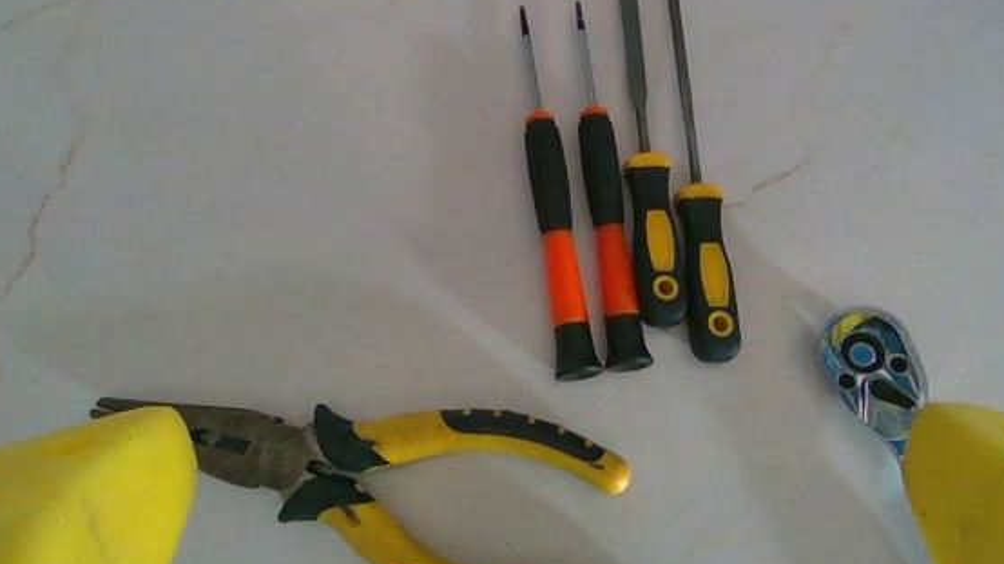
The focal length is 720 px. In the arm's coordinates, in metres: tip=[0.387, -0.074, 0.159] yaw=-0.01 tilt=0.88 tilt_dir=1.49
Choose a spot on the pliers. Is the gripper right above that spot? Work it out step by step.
Pliers: pixel (247, 447)
Spot straight below the gripper: (514, 479)
Gap right in the picture ≈ -0.081 m
Gap up in the picture ≈ 0.009 m
Picture right, in the arm's axes = (cos(yaw), sin(yaw)) = (cos(-0.01), sin(-0.01)) = (1.000, -0.010)
Picture up, in the arm's axes = (-sin(yaw), cos(yaw)) = (0.010, 1.000)
Move = gap right * picture right + gap up * picture up = -0.081 * (1.000, -0.010) + 0.009 * (0.010, 1.000) = (-0.081, 0.010) m
Target = tip + move = (0.387, -0.074) + (-0.081, 0.010) = (0.306, -0.064) m
Distance to move = sqrt((-0.081)^2 + 0.010^2) = 0.082 m
Lined up (within 0.02 m)? 0.082 >= 0.02, so no
